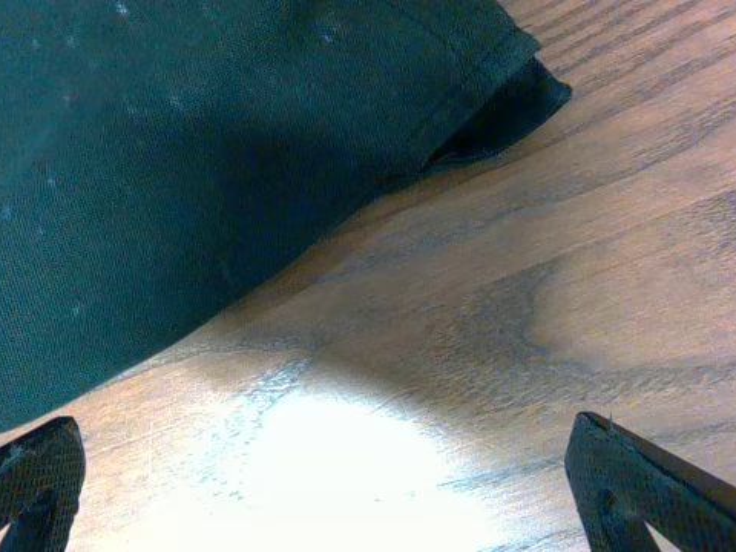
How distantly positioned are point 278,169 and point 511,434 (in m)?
0.102

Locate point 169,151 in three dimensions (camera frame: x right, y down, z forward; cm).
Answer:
(-5.8, -3.7, 14.1)

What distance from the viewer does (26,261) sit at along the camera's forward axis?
14.1 cm

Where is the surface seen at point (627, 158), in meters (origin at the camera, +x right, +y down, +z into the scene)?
(0.074, -0.034, 0.150)

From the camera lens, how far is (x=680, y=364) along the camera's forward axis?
14.7cm

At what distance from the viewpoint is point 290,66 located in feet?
0.455

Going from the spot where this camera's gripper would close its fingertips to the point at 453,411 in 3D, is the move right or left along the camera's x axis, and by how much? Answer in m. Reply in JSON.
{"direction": "right", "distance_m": 0.034}

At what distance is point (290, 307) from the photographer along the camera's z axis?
152 millimetres

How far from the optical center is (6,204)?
144 millimetres

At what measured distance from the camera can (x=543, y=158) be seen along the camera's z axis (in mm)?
150

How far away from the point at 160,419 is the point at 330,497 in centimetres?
5.8

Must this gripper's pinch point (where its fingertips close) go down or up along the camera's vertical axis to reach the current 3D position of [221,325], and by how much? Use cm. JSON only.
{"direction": "up", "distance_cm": 1.9}

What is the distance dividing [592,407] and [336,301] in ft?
0.260

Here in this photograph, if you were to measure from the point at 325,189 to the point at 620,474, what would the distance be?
0.098m

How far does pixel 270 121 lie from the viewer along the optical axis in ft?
0.457

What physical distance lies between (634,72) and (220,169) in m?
0.123

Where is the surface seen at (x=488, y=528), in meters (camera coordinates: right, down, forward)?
(0.034, 0.073, 0.147)

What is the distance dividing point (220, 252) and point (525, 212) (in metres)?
0.090

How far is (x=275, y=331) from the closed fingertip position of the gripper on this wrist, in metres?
0.063

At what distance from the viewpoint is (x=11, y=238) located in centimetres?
14.2

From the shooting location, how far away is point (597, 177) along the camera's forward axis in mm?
150

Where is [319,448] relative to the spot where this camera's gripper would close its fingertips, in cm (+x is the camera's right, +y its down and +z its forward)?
(-0.5, 1.8, 5.5)
